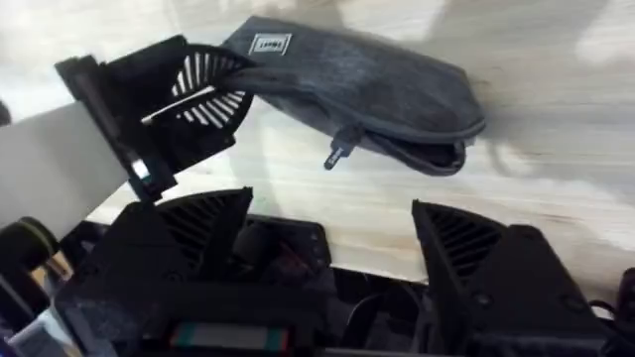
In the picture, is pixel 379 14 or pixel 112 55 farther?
pixel 112 55

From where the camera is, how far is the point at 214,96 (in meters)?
0.270

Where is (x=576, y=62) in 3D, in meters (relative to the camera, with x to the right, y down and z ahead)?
(0.183, -0.079, 0.261)

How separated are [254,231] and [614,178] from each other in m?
0.381

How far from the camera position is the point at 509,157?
12.51 inches

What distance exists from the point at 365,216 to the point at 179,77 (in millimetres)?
251

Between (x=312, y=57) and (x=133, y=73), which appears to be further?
(x=312, y=57)

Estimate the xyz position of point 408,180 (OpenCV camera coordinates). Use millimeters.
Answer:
(88, 8, 371)

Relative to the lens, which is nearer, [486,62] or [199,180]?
[486,62]

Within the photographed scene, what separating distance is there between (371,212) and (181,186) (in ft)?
0.914

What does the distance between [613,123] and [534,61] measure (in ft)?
0.253

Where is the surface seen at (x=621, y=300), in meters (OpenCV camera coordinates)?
(0.282, 0.121, 0.342)

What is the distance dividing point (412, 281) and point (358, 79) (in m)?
0.295

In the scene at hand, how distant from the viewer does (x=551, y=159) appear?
0.306m

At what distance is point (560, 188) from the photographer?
31.8 centimetres

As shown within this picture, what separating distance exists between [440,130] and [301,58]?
11.7cm

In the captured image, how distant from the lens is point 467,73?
0.961ft

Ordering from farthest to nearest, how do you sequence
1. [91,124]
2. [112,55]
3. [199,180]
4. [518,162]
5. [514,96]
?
[199,180]
[112,55]
[518,162]
[514,96]
[91,124]

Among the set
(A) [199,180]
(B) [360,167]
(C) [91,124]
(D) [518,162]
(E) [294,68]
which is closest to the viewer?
(C) [91,124]

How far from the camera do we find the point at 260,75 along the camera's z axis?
0.850ft

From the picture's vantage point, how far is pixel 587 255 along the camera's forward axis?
0.344 m

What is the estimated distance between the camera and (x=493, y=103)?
298 millimetres

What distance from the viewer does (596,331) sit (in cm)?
10.1
